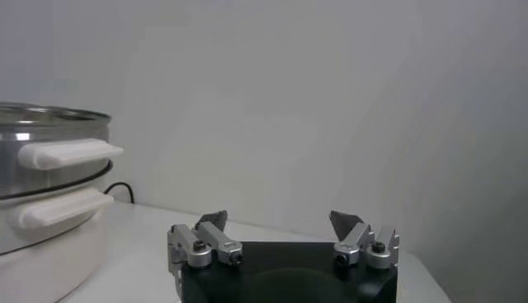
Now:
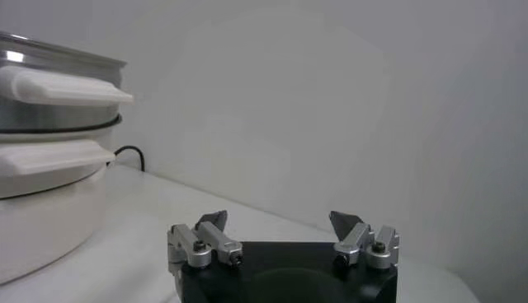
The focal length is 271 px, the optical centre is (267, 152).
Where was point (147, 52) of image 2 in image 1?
[125, 96]
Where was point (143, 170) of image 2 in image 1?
[133, 203]
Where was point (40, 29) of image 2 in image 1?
[22, 85]
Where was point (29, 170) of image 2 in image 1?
[50, 221]
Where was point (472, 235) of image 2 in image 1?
[424, 219]
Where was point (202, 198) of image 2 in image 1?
[191, 220]
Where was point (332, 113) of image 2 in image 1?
[294, 131]
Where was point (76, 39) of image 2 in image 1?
[57, 91]
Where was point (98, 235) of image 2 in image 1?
[103, 266]
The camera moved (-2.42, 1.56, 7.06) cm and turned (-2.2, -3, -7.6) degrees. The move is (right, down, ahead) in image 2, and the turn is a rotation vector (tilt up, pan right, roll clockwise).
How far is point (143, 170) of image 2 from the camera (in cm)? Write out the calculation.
Same point in image 1: (133, 203)
Lens distortion: small
Without the rotation = (133, 203) rotated by (2.2, 3, 7.6) degrees = (146, 175)
Shift in y = 175 - 170 = 5 px, too small to triangulate
Depth ≈ 59.3 cm
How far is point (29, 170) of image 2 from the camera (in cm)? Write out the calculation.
Same point in image 1: (50, 221)
Lens distortion: small
Without the rotation = (50, 221) rotated by (2.2, 3, 7.6) degrees = (68, 181)
Shift in x = 68 - 29 = 39 px
Pixels from centre = 68 - 267 = -199 px
Depth = (focal length · move right - pixels from centre · move ahead) / shift = (271 · (-2.42) - (-199) · 7.06) / 39 = (-655.82 - (-1404.94)) / 39 = 749.12 / 39 = 19.2 cm
